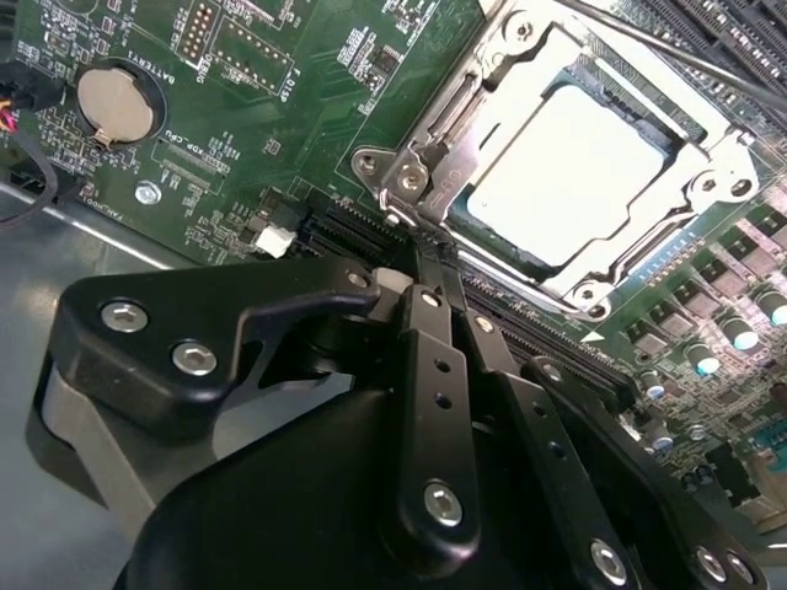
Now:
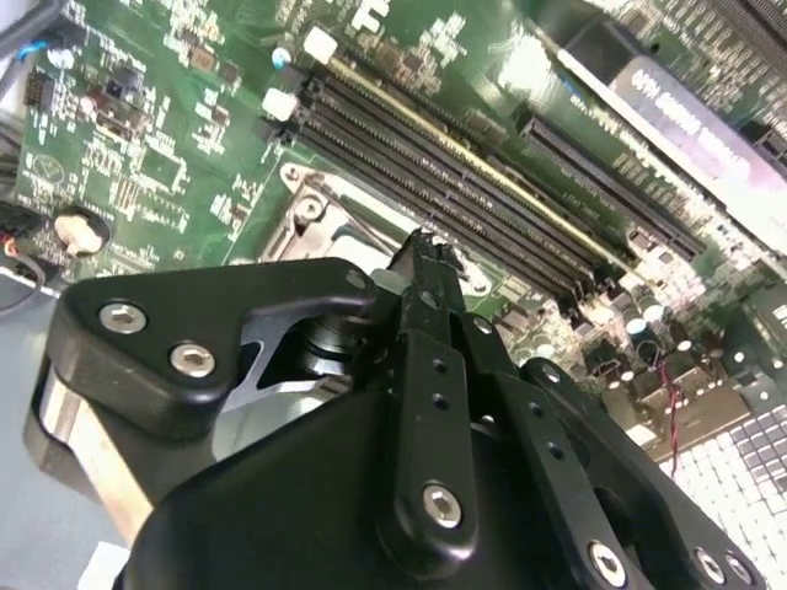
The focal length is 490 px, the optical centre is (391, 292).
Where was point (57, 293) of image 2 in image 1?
[70, 219]
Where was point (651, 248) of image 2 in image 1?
out of view
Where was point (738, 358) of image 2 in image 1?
out of view
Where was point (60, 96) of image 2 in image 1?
out of view
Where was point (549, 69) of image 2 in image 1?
out of view
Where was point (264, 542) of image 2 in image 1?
on the gripper
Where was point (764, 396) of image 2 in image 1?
out of view
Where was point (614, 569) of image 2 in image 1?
on the gripper
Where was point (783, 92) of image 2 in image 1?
out of view
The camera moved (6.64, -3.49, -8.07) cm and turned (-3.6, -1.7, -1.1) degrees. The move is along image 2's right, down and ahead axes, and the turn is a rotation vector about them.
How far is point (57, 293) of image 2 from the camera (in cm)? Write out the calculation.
Match in image 1: (70, 219)
Lens distortion: small
Without the rotation = (70, 219) rotated by (3.6, 1.7, 1.1) degrees = (89, 183)
Disparity in y = 183 - 293 = -110 px
Pixels from centre = 183 - 292 = -109 px
Depth = (focal length · move down - pixels from centre · move ahead) / disparity = (490 · (-3.49) - (-109) · (-8.07)) / (-110) = (-1710.1 - 879.63) / (-110) = -2589.73 / (-110) = 23.5 cm
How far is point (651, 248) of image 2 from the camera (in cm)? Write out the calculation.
Match in image 1: out of view, so can't triangulate
Depth by eye ≈ 19.6 cm
